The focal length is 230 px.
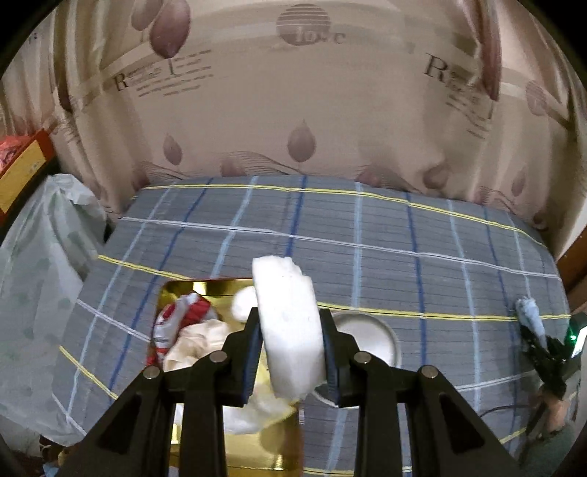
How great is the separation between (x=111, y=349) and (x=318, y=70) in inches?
21.53

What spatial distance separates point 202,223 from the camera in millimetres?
391

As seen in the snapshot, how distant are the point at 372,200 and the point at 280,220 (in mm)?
175

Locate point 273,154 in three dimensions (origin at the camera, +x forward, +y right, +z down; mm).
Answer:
(418, -30, -195)

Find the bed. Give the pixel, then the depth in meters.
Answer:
[367, 228], 0.368 meters

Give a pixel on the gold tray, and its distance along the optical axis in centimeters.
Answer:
(206,290), 28.9 centimeters

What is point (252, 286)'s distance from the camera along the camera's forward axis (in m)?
0.283

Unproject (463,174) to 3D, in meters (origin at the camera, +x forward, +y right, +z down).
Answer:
(0.338, 0.355, -0.159)

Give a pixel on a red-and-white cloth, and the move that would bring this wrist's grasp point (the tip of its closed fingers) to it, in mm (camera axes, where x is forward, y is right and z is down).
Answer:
[183,316], offset (109, -123, 40)

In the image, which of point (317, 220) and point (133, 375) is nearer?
point (133, 375)

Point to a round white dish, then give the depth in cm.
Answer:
(371, 338), 22.5 cm

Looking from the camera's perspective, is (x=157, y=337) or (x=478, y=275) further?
(x=478, y=275)

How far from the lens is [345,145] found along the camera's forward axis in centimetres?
37.5

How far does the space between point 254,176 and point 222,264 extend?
0.701 feet

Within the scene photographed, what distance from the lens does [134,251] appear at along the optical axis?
0.364 metres

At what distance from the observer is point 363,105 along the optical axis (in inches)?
11.91

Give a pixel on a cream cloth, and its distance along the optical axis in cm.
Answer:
(198, 341), 21.6 cm

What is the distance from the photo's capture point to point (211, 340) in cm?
22.1

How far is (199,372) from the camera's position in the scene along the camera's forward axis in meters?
0.064

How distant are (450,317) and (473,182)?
30.0 centimetres

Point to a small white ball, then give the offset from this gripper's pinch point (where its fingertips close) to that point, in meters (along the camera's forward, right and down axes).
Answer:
(244,303), offset (0.138, -0.054, 0.027)

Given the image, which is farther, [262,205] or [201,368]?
[262,205]

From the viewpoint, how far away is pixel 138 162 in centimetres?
45.7
